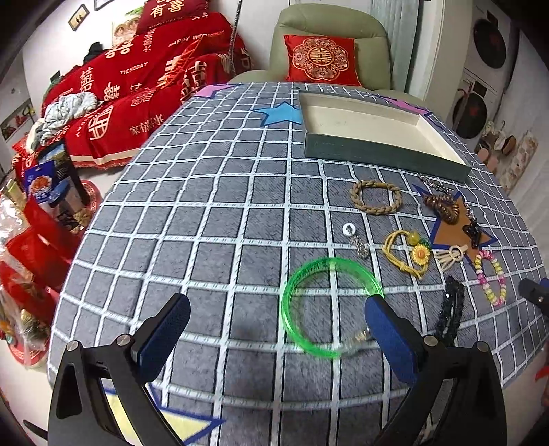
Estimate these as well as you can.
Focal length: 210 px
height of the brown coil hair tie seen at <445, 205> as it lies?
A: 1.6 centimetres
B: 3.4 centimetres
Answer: A: 1.6 centimetres
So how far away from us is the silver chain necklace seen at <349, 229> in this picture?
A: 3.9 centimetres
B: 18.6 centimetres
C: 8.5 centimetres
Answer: B: 18.6 centimetres
